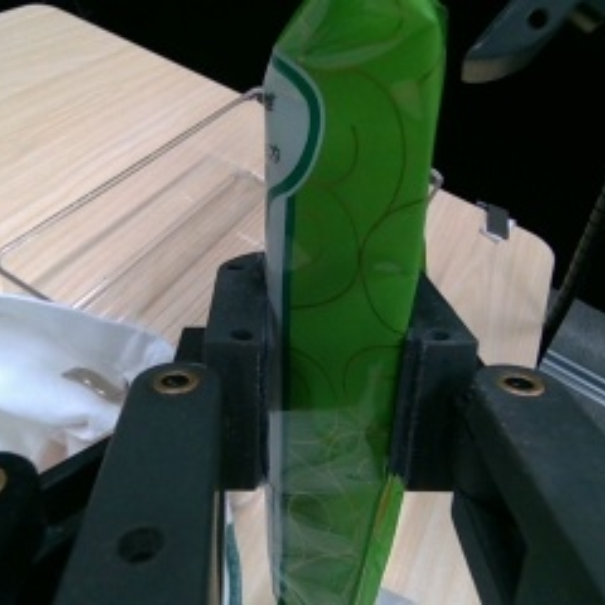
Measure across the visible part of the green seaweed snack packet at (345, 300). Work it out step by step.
Real span ≈ 2.1 cm
Endpoints: (271, 295), (412, 305)
Span in the image = √((412 - 271)² + (305 - 295)²) = 141 px
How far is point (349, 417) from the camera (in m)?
0.089
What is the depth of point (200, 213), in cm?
41.8
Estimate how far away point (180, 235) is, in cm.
39.6
